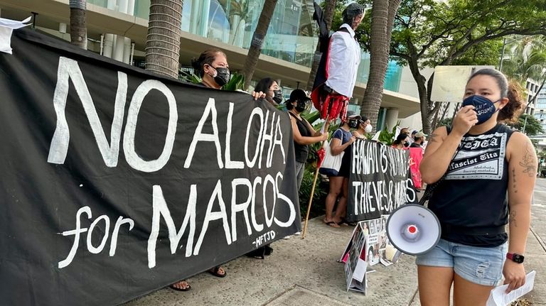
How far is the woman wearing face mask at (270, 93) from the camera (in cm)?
411.3
